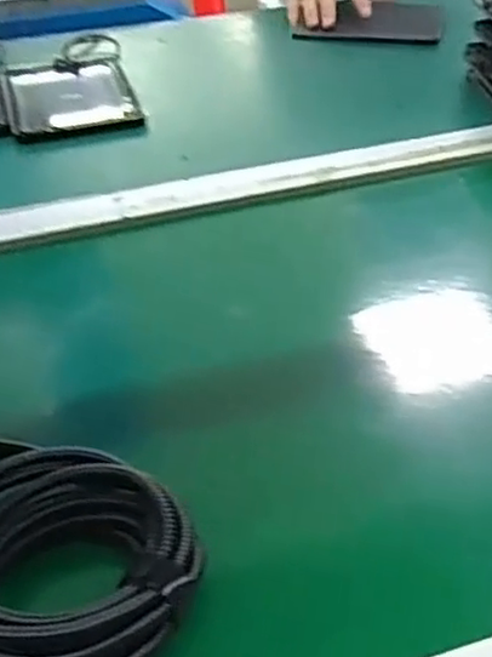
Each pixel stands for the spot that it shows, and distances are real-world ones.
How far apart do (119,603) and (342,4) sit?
2.484ft

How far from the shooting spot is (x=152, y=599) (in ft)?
1.09

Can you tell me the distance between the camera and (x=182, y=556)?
35.4cm

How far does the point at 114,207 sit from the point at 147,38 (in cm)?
35.4

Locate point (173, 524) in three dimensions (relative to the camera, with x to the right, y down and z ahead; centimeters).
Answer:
(-3.3, 9.0, 36.4)

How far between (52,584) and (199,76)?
1.872 ft

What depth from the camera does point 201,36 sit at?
35.21 inches

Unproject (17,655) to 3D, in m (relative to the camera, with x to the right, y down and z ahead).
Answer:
(-0.095, 0.136, 0.330)

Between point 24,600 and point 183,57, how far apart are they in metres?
0.61

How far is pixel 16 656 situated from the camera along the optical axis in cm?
32.9

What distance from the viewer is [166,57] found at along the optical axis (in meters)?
0.85

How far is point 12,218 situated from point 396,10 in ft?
1.68

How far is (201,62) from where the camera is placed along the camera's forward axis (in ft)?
2.79

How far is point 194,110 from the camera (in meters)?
0.78

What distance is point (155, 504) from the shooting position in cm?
36.9

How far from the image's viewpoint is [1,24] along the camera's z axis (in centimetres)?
91.2

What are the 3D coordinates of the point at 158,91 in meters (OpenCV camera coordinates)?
(-0.081, -0.220, 0.775)

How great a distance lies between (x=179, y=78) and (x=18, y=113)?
0.17 metres
